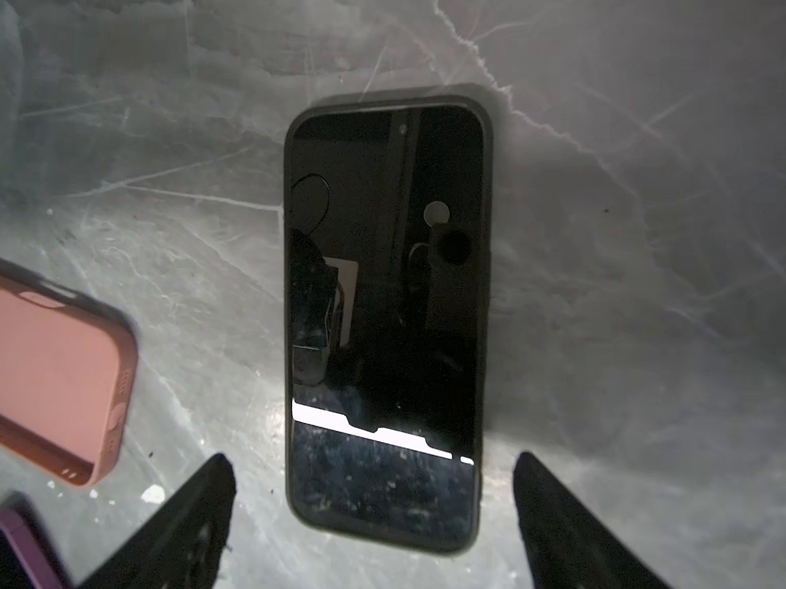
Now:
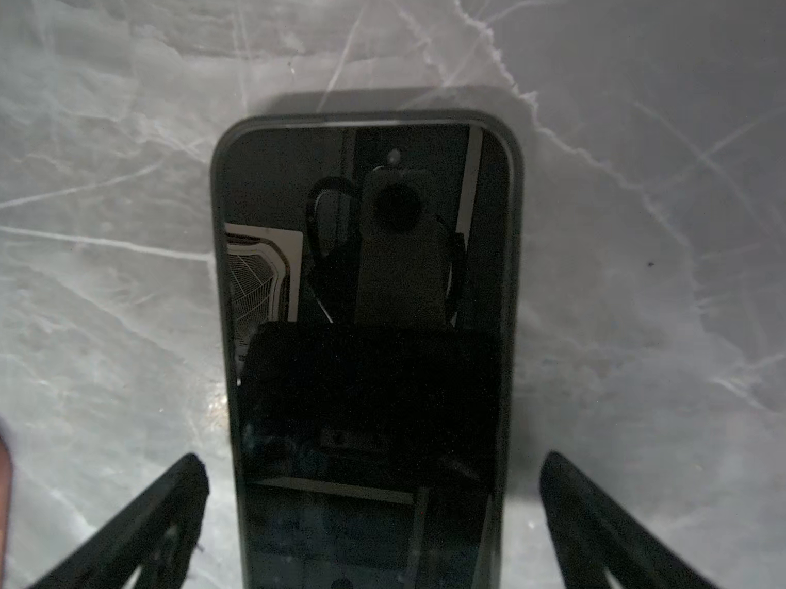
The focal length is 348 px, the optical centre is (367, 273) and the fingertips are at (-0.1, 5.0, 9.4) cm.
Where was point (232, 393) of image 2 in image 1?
[287, 308]
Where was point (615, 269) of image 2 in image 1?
[576, 215]
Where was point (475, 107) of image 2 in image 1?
[465, 98]
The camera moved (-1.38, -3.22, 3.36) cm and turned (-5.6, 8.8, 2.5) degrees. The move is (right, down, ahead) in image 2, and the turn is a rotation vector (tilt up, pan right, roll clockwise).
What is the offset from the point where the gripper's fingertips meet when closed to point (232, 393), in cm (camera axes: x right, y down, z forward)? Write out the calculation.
In image 1: (287, 308)
Lens distortion: small
With the camera's turn undone = (287, 308) rotated by (5.6, -8.8, -2.5) degrees = (230, 279)
Parallax in y = 279 - 393 = -114 px
Pixels from centre = 279 - 273 = 6 px
Depth = (focal length * move down - pixels from centre * move ahead) / parallax = (348 * (-3.22) - 6 * 3.36) / (-114) = (-1120.56 - 20.16) / (-114) = -1140.72 / (-114) = 10.0 cm
Right of the camera = (x - centre x) * depth / focal length = (232 - 367) * 10.0 / 348 = -3.9 cm
Down from the camera = (y - centre y) * depth / focal length = (393 - 273) * 10.0 / 348 = 3.4 cm
Offset = (right, down, depth) - fingertips = (-3.9, 3.4, 10.0) - (-0.1, 5.0, 9.4) = (-3.8, -1.6, 0.6) cm
Between the fingers? maybe
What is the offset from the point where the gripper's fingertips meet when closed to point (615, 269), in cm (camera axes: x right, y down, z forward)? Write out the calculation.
In image 1: (576, 215)
Lens distortion: small
With the camera's turn undone = (576, 215) rotated by (5.6, -8.8, -2.5) degrees = (509, 178)
Parallax in x = 509 - 615 = -106 px
Pixels from centre = 509 - 367 = 142 px
Depth = (focal length * move right - pixels from centre * move ahead) / parallax = (348 * (-1.38) - 142 * 3.36) / (-106) = (-480.24 - 477.12) / (-106) = -957.36 / (-106) = 9.0 cm
Right of the camera = (x - centre x) * depth / focal length = (615 - 367) * 9.0 / 348 = 6.4 cm
Down from the camera = (y - centre y) * depth / focal length = (269 - 273) * 9.0 / 348 = -0.1 cm
Offset = (right, down, depth) - fingertips = (6.4, -0.1, 9.0) - (-0.1, 5.0, 9.4) = (6.5, -5.1, -0.4) cm
Between the fingers? no
